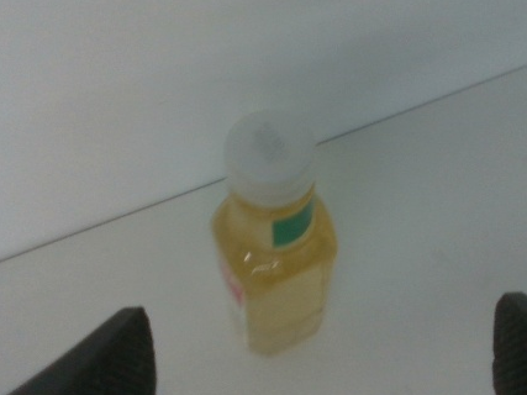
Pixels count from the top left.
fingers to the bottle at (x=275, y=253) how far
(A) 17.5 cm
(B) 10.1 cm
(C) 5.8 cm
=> A
